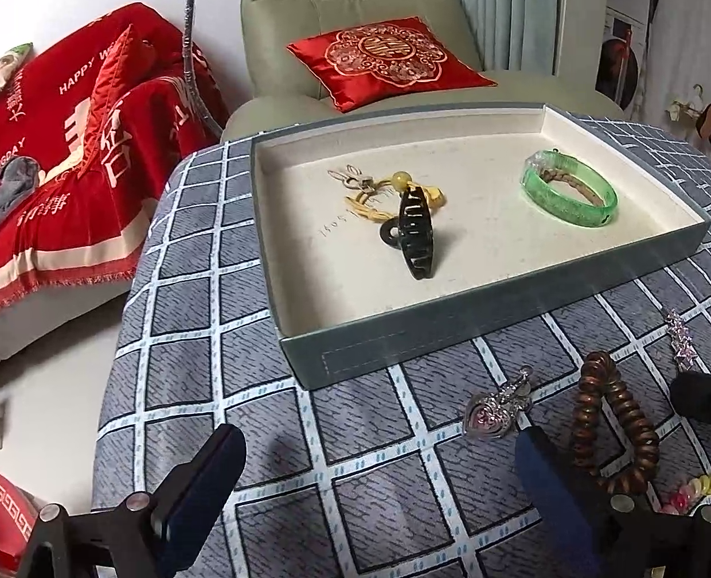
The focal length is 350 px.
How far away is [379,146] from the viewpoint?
11.34 inches

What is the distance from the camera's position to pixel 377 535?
0.096m

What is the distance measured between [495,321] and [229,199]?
213mm

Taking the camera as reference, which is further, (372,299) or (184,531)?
(372,299)

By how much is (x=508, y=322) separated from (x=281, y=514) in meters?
0.122

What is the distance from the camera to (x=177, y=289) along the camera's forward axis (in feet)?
0.614

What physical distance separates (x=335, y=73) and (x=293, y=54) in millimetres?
229

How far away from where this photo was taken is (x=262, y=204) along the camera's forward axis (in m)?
0.201

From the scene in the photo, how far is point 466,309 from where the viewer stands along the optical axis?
12.8 cm

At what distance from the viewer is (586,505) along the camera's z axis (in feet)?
0.186

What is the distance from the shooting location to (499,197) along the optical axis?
219 millimetres

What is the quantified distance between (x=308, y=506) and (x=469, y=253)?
0.143 metres

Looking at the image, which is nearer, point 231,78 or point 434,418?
point 434,418

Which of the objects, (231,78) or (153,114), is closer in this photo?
(153,114)

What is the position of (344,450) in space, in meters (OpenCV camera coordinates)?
(-0.004, 0.058, 0.119)

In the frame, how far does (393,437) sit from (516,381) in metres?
0.051

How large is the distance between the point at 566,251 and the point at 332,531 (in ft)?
0.605

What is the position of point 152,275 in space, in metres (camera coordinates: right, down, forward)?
(-0.127, -0.012, 0.195)

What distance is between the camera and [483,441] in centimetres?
11.4

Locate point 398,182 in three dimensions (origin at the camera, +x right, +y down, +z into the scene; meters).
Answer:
(0.027, -0.069, 0.221)

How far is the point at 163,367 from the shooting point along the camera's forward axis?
0.151 meters

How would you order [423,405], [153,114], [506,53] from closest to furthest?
[423,405] < [153,114] < [506,53]

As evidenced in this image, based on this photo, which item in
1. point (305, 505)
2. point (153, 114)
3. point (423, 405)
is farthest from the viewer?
point (153, 114)
